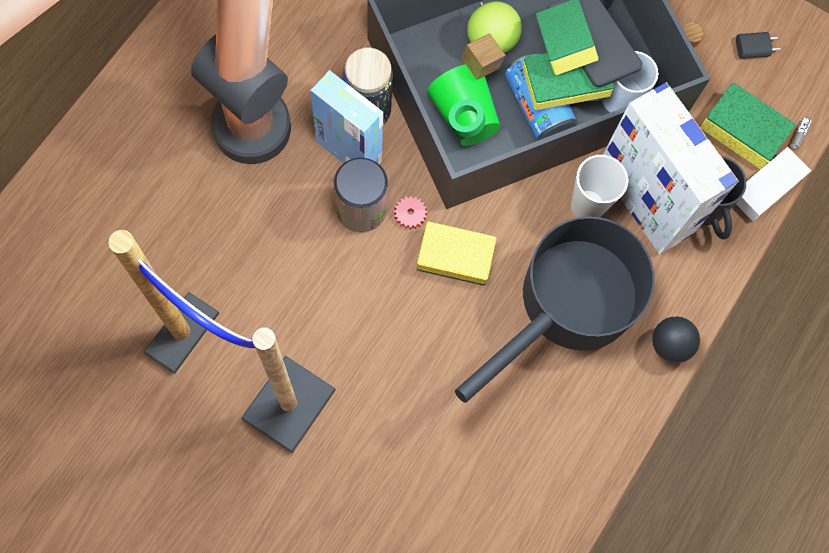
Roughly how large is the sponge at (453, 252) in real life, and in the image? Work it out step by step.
Real size: about 10.0 cm
Opposite edges: (422, 245), (491, 261)
Size in pixels = sqrt((491 - 422)^2 + (261 - 245)^2) = 71 px
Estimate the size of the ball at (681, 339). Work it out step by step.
Real size: about 6.4 cm
Opposite edges: (652, 339), (699, 339)
Size in pixels = 699 - 652 = 47 px
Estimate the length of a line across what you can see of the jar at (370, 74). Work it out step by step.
Real size: about 8.5 cm
Opposite edges: (352, 53), (391, 98)
Size in pixels = sqrt((391 - 352)^2 + (98 - 53)^2) = 60 px
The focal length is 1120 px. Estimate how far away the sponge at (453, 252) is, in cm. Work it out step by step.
Depth = focal length * real size / size in pixels = 1120 * 10.0 / 71 = 157.7 cm
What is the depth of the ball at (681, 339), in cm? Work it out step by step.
Depth = focal length * real size / size in pixels = 1120 * 6.4 / 47 = 152.5 cm
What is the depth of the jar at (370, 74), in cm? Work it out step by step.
Depth = focal length * real size / size in pixels = 1120 * 8.5 / 60 = 158.7 cm
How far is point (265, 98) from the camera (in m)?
1.492
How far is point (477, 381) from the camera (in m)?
1.443
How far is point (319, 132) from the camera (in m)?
1.611
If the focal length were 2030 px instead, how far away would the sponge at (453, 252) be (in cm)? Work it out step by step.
Depth = focal length * real size / size in pixels = 2030 * 10.0 / 71 = 285.9 cm
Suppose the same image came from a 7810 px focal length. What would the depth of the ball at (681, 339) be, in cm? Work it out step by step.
Depth = focal length * real size / size in pixels = 7810 * 6.4 / 47 = 1063.5 cm
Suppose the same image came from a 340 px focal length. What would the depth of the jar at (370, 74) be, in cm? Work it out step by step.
Depth = focal length * real size / size in pixels = 340 * 8.5 / 60 = 48.2 cm
